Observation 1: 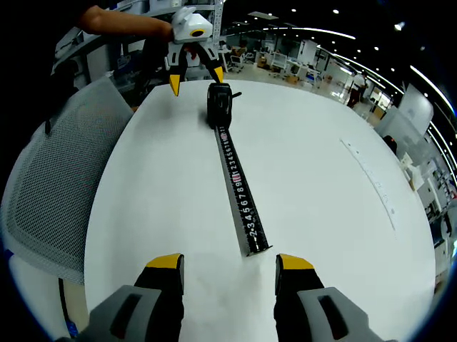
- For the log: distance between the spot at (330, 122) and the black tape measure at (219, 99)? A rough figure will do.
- That's roughly 415 millimeters.
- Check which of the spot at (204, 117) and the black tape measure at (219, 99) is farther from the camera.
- My answer is the spot at (204, 117).
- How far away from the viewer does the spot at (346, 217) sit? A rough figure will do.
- Estimated at 195 millimeters.
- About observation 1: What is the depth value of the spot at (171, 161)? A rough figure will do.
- 228 millimeters or so.
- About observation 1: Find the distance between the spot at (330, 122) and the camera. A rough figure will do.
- It's about 419 millimeters away.
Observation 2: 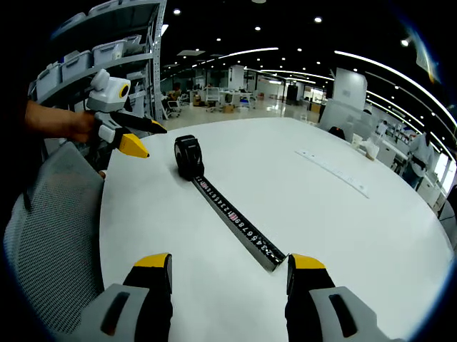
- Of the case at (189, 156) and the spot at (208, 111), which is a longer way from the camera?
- It would be the spot at (208, 111).
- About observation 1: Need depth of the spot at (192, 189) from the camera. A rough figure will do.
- The depth is 201 millimeters.
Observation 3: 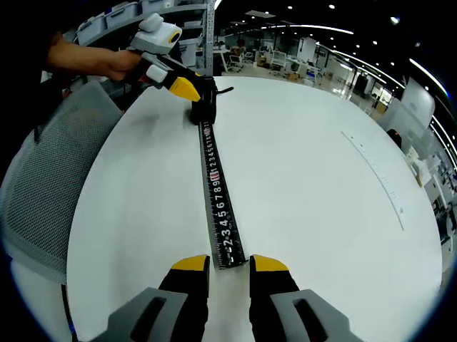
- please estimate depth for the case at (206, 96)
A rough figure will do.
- Looks like 227 millimeters.
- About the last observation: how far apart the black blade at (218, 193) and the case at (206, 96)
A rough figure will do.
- Just about 174 millimeters.
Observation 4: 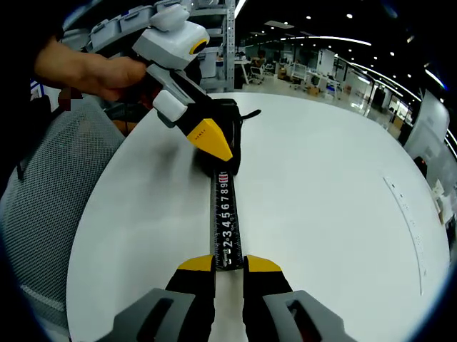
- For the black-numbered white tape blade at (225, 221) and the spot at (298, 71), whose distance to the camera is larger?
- The spot at (298, 71), by depth.
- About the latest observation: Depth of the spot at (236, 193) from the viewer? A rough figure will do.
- The spot at (236, 193) sits about 183 millimeters away.
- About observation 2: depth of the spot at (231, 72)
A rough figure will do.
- The spot at (231, 72) sits about 4579 millimeters away.
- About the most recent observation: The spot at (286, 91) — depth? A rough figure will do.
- Maybe 3107 millimeters.
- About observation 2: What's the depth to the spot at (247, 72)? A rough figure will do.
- I'd estimate 4602 millimeters.
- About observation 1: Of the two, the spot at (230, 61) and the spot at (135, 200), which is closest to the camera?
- The spot at (135, 200) is nearer the lens.
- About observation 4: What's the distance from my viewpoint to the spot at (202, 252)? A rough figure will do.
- It's roughly 134 millimeters from the lens.
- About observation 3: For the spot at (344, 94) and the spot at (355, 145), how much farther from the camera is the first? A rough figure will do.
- 2853 millimeters farther.
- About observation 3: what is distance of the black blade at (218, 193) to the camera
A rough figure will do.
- It's 163 millimeters away.
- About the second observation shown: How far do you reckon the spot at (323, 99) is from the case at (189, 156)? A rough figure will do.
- roughly 6079 millimeters
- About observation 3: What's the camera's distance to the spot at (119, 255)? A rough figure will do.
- Its depth is about 117 millimeters.
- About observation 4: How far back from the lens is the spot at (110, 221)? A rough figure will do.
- Around 147 millimeters.
